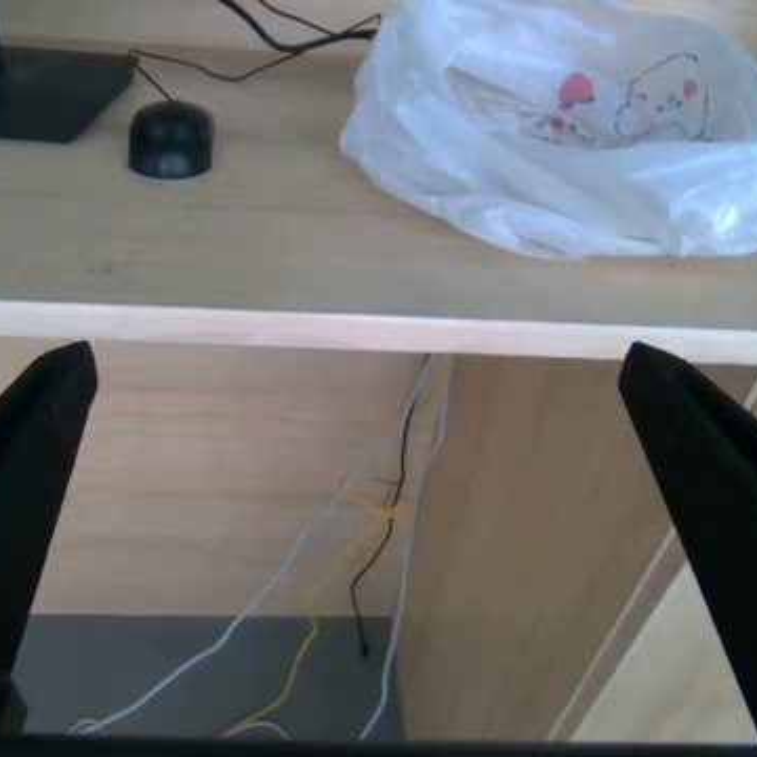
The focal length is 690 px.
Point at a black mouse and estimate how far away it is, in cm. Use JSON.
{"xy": [171, 125], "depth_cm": 43.0}
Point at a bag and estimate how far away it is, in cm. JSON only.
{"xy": [573, 123], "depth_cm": 55.1}
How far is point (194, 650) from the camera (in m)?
1.209
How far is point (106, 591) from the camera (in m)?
1.231
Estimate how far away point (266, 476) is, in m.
1.061
